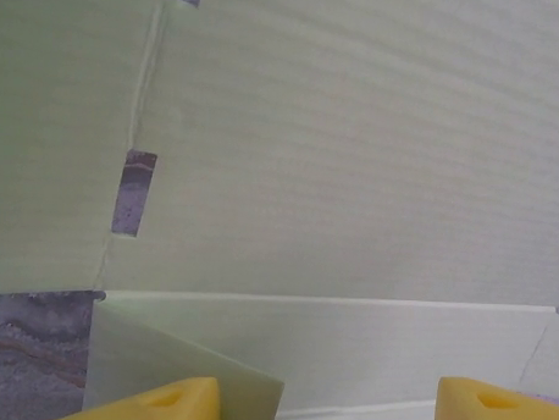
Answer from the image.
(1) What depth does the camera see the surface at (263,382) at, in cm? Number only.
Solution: 9.7
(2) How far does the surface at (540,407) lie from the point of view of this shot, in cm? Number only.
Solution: 7.1
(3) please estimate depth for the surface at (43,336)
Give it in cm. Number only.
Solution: 21.2
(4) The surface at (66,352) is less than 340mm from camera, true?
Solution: Yes.
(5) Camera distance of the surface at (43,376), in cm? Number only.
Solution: 20.5
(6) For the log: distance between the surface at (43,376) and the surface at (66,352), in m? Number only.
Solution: 0.012
